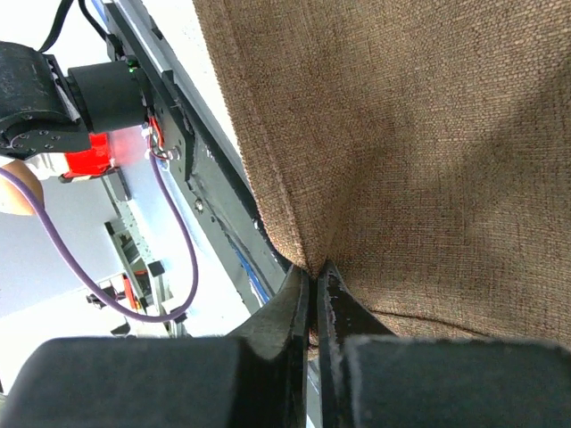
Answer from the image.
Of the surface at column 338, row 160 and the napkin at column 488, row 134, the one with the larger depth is the surface at column 338, row 160.
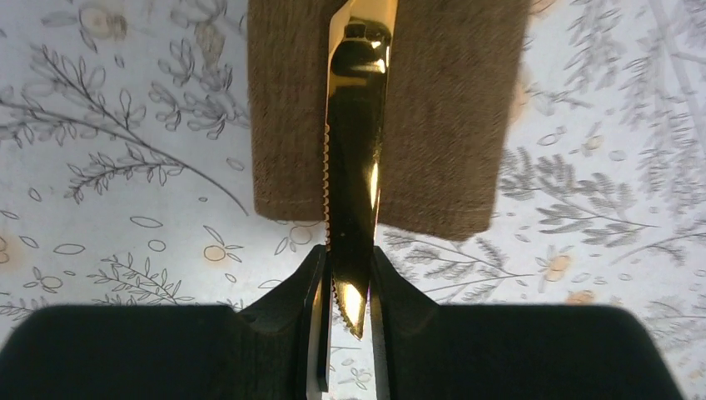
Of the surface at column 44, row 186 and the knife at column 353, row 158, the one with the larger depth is the surface at column 44, row 186.
